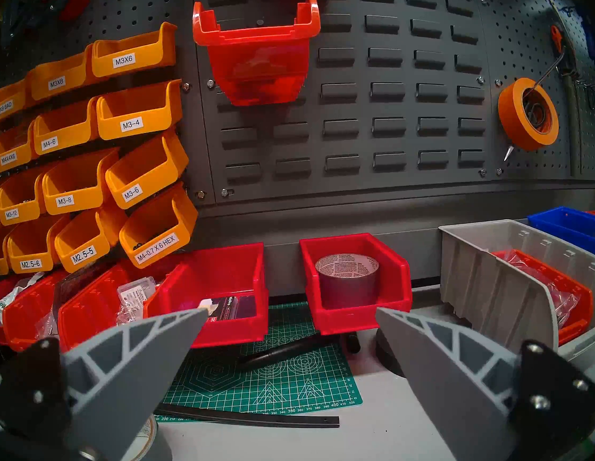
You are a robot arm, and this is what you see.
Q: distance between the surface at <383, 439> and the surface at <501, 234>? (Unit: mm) Roughly 373 mm
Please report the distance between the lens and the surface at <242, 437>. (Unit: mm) Roughly 240 mm
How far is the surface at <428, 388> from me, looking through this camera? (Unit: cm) Roughly 7.5 cm
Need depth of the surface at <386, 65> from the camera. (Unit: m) Roughly 0.357 m
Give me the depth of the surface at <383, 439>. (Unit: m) Roughly 0.227 m
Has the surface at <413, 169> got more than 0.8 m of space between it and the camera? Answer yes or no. No
